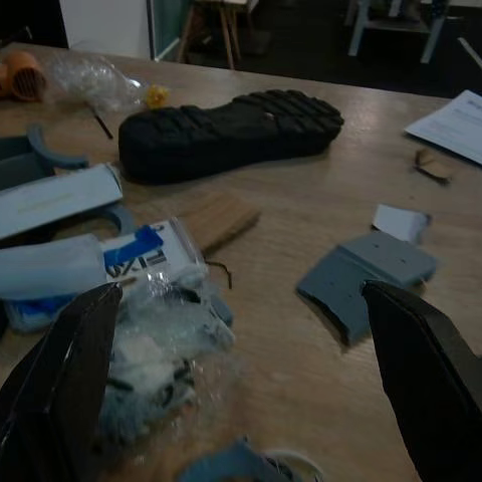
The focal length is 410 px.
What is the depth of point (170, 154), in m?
0.305
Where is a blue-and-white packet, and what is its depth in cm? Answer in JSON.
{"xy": [127, 263], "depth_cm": 22.7}
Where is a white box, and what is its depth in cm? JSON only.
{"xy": [9, 212], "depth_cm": 25.5}
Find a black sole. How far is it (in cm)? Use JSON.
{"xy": [227, 126], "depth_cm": 31.7}
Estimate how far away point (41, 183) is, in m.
0.272
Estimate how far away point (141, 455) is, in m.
0.162
